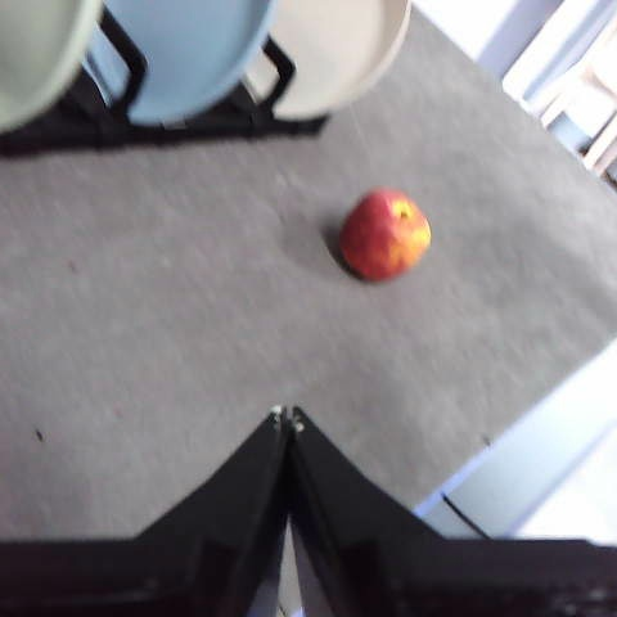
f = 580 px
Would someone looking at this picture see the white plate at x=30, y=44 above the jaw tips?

yes

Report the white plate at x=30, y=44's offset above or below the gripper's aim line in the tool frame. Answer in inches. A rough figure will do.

4 in up

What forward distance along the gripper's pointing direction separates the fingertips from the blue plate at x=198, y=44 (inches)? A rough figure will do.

15 in

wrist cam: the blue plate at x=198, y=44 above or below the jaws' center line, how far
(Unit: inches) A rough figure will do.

4 in up

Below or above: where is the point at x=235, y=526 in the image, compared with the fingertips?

below

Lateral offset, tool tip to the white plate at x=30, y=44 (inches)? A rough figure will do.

7 in to the left

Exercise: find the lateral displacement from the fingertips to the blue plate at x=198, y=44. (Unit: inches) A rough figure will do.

3 in to the left

